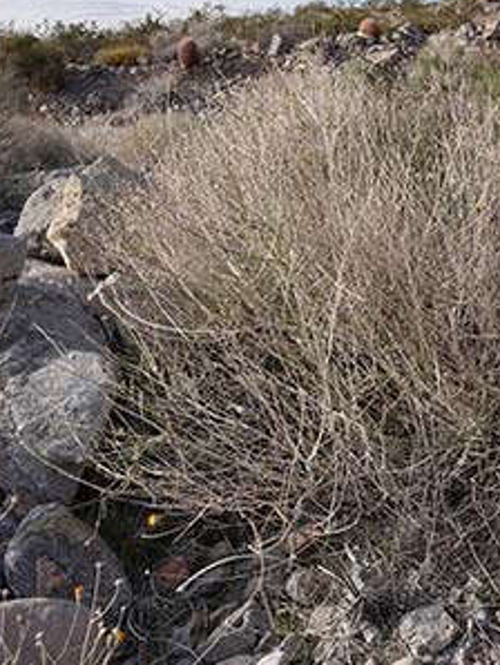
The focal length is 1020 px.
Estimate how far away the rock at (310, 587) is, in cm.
275.2
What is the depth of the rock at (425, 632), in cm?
255.5
